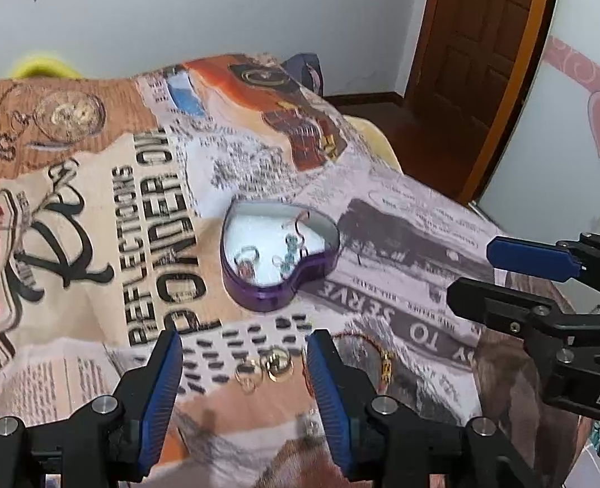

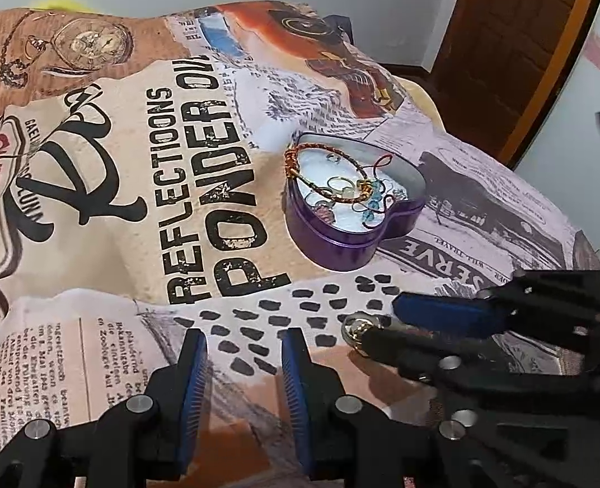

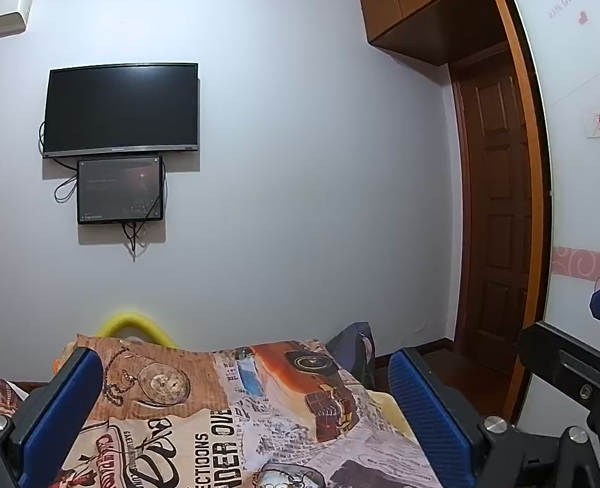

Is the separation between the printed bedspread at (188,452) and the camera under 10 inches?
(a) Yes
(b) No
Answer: (b)
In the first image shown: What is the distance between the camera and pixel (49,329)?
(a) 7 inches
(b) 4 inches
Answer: (a)
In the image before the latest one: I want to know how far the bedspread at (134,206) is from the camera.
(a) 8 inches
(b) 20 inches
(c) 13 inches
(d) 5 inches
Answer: (a)
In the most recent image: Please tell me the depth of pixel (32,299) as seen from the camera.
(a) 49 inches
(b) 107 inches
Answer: (a)
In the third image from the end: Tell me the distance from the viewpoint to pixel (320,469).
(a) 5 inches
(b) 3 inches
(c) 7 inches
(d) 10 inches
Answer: (c)
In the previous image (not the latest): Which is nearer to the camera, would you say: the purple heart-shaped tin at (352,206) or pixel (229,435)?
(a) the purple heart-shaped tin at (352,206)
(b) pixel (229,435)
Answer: (b)
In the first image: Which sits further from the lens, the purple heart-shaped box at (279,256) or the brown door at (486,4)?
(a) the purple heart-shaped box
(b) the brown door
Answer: (b)
